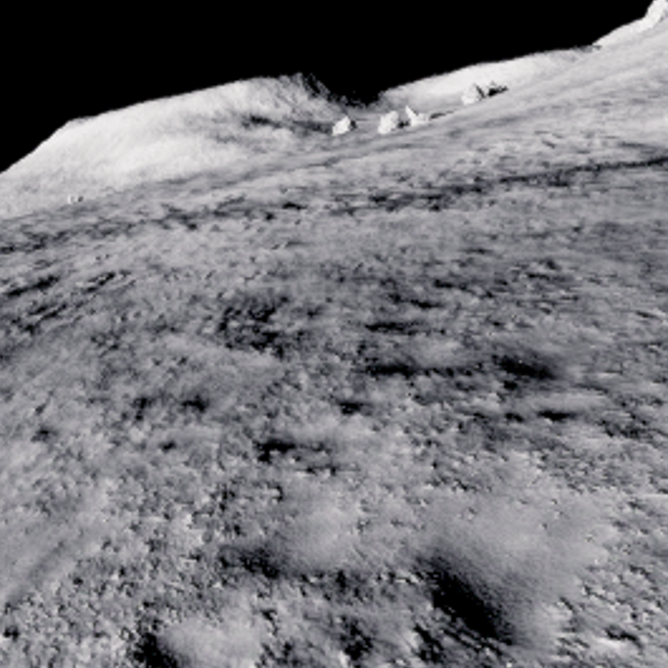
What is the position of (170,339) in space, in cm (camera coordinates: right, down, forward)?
(-282, 3, 1417)

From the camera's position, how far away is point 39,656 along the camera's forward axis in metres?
5.61

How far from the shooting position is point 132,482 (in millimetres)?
8176

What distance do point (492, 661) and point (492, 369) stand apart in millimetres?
4822

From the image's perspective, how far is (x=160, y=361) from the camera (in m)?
12.7

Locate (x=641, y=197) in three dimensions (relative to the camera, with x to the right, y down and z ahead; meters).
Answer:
(7.06, -3.16, 18.01)

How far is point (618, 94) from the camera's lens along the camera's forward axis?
47211mm

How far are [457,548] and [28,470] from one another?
216 inches

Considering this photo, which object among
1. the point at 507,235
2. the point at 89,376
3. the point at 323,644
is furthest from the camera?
the point at 507,235

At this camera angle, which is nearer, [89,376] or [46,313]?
[89,376]

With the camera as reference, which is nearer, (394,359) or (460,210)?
(394,359)

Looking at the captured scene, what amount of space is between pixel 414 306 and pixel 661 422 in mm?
6135

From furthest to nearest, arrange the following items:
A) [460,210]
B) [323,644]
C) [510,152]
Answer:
1. [510,152]
2. [460,210]
3. [323,644]

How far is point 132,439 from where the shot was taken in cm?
943

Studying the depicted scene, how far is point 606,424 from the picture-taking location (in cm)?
704

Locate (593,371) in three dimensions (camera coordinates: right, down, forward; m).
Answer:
(2.69, 0.36, 8.31)

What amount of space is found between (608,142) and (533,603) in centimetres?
2931

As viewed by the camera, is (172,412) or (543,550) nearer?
(543,550)

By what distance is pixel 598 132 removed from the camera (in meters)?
34.4

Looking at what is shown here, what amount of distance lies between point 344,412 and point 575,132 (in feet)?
103

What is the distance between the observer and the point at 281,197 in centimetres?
4044

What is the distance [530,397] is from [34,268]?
90.6ft

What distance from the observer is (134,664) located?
527cm
